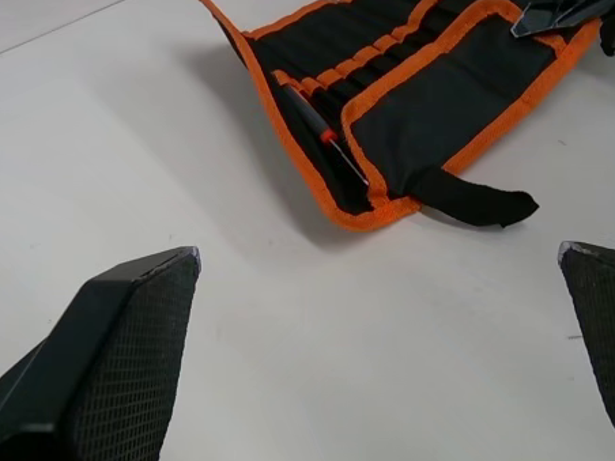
depth difference (point (597, 18) farther than the short black strap @ (479, 201)) (cm): 3.7
Euclidean distance the short black strap @ (479, 201) to point (396, 45) (cm): 11.7
d_depth(point (174, 135), point (485, 377)) (cm): 8.3
